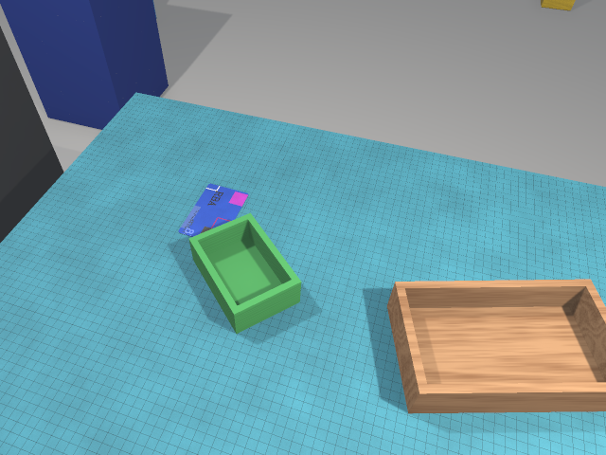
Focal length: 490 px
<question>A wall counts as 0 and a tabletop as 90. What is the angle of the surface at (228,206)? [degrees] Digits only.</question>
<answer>90</answer>
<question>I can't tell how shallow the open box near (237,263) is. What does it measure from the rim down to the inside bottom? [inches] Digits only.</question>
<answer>1.2</answer>
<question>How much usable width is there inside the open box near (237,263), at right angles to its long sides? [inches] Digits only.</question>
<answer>2.3</answer>
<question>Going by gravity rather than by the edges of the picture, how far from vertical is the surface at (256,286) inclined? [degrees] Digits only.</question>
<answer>90</answer>
